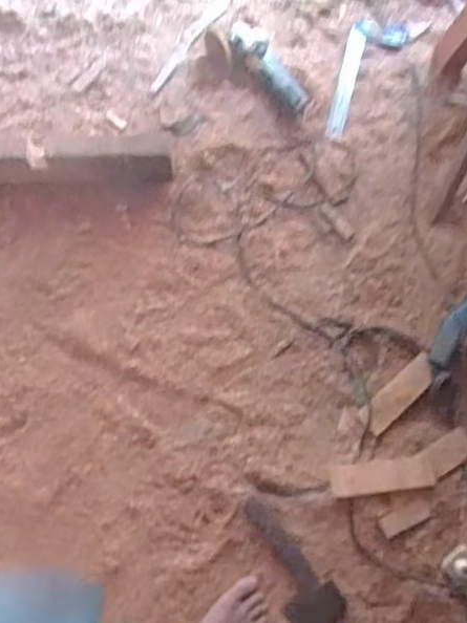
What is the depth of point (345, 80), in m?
1.460
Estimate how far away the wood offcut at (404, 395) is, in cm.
131.8
